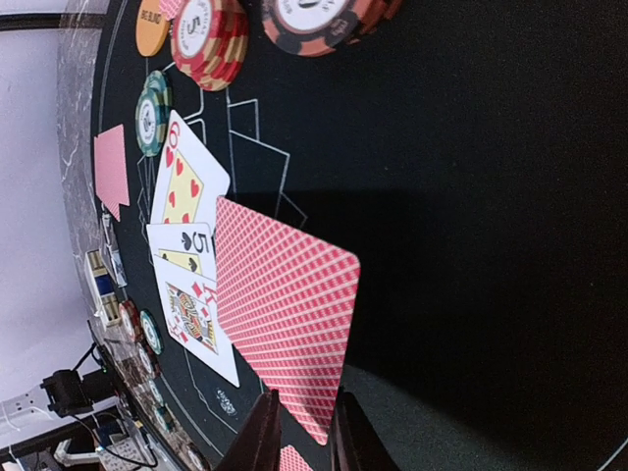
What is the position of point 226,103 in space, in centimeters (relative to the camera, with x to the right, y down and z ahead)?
(-3.2, -5.3, 12.6)

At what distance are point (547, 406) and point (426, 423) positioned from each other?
40 millimetres

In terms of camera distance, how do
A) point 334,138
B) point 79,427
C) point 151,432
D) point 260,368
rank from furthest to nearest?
point 79,427 → point 151,432 → point 260,368 → point 334,138

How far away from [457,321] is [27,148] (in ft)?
2.667

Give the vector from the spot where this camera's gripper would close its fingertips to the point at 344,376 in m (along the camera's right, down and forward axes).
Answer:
(0.014, -0.002, 0.019)

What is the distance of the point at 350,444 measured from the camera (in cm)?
6.3

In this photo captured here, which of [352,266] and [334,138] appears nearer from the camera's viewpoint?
[352,266]

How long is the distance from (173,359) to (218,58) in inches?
8.72

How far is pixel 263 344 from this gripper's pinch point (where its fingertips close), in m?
0.030

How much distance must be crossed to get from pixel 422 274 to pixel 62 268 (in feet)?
2.647

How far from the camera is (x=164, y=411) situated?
32.2 cm

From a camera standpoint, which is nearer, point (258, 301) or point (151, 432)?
point (258, 301)

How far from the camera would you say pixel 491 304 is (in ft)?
0.237

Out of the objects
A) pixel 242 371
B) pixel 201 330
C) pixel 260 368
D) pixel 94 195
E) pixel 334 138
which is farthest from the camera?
pixel 94 195

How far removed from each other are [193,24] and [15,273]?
0.761m

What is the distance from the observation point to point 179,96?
0.495ft

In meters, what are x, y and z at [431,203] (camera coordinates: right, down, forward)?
(0.031, -0.008, 0.079)

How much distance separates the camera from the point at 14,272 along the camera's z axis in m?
0.549

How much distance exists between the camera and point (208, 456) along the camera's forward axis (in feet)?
0.851

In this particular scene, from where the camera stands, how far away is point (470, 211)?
7.2cm

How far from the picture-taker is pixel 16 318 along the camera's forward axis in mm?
559

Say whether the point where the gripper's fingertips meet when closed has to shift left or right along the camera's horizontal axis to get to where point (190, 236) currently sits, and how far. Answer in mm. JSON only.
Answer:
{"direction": "left", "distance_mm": 59}

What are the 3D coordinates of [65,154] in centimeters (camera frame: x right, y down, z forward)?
(-42.9, -14.6, 48.4)

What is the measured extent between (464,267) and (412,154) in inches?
1.21

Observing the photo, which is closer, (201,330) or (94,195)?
(201,330)

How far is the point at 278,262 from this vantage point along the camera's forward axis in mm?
100

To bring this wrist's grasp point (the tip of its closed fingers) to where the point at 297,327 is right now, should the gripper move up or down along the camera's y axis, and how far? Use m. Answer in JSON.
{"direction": "up", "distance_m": 0.026}
